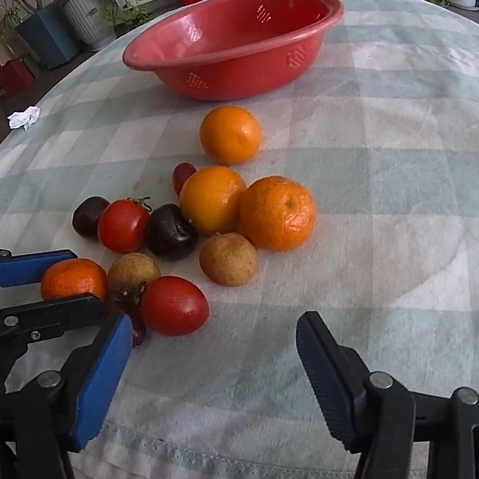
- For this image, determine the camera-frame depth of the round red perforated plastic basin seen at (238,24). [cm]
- ~29.8 centimeters
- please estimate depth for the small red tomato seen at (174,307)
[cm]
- ~13.6 centimeters
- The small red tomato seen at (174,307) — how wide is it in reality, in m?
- ~0.031 meters
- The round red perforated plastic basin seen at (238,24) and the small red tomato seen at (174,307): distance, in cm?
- ~31.3 centimeters
